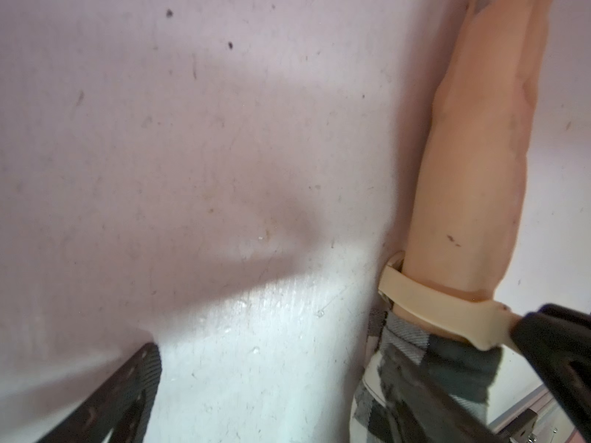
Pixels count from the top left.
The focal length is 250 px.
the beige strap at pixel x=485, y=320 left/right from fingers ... Right by 0.10m.
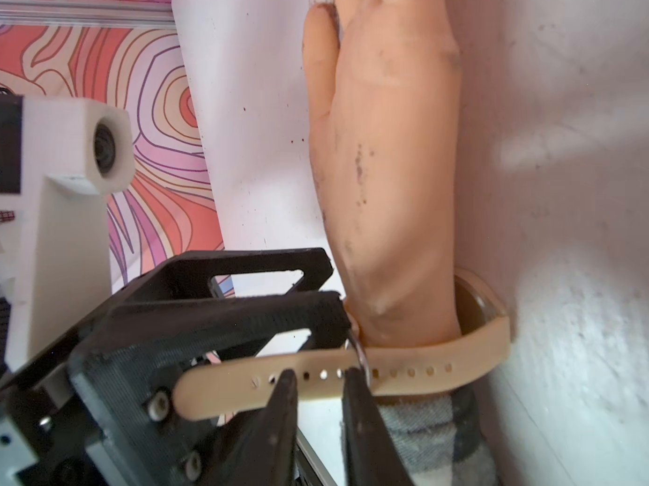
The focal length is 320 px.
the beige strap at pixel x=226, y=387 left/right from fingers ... Left by 0.03m.
